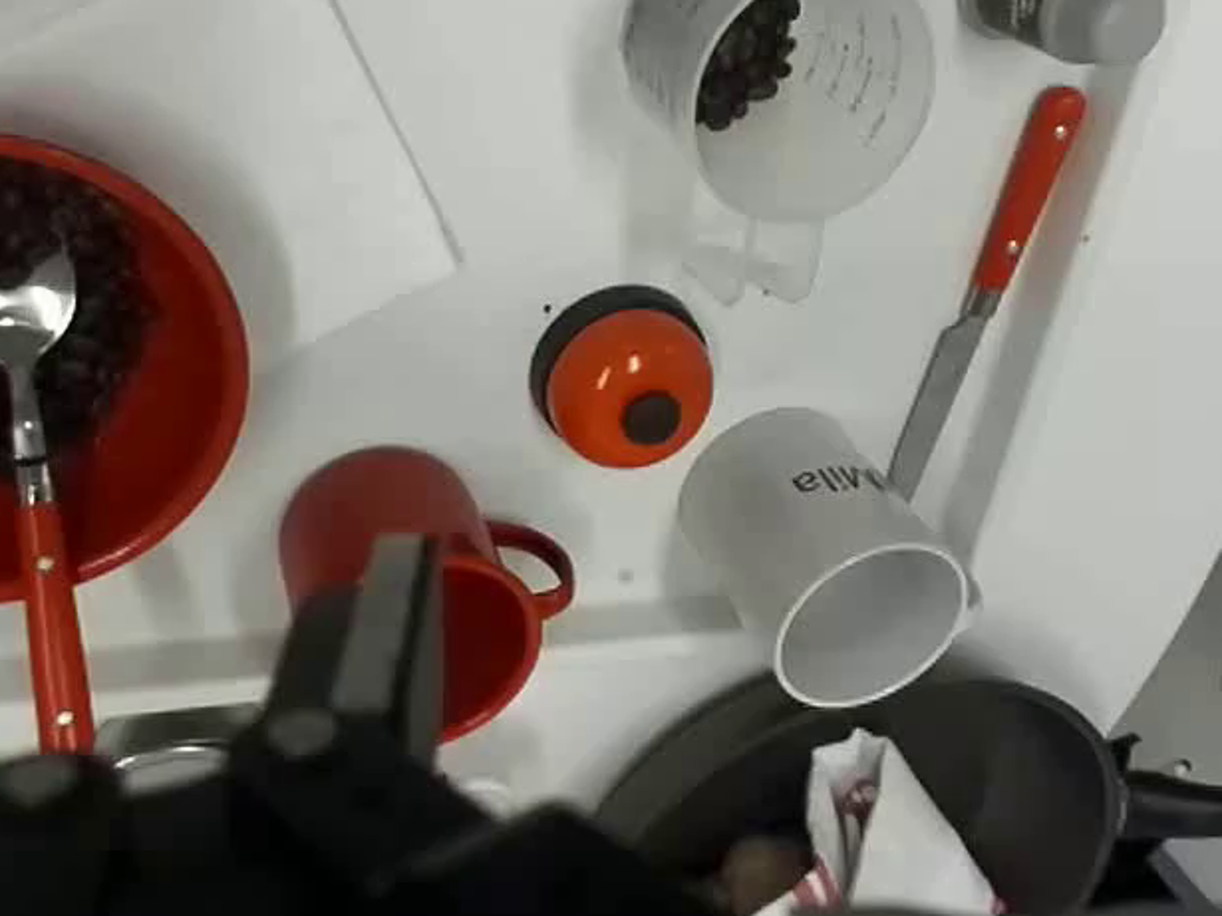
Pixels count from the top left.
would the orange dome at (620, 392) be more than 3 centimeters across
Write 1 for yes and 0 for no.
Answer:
1
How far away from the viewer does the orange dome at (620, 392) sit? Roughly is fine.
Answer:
21 inches.
